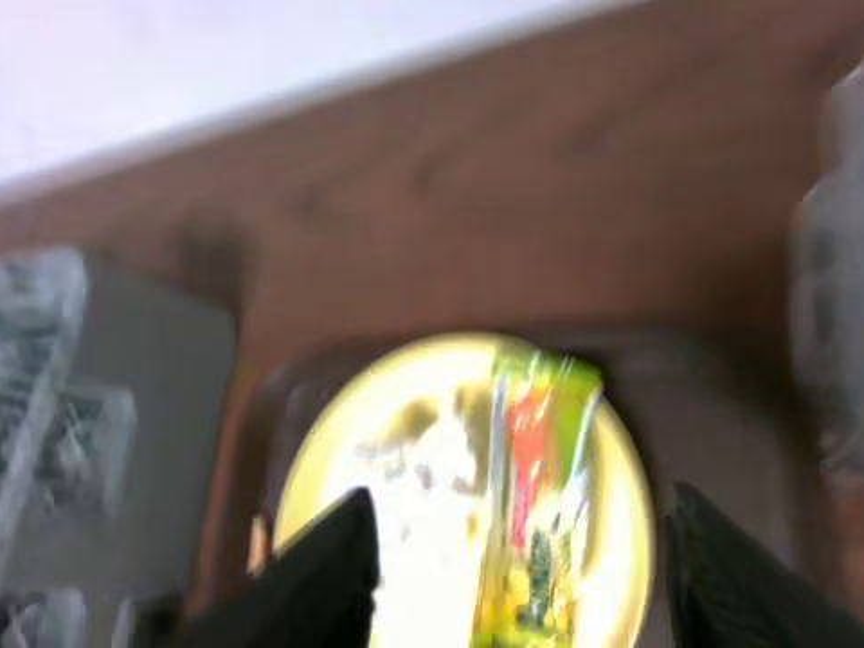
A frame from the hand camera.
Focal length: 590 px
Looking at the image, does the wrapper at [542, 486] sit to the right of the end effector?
Yes
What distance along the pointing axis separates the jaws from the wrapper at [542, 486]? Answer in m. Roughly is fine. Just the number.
0.14
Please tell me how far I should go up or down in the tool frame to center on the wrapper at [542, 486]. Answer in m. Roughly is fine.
down: 0.11
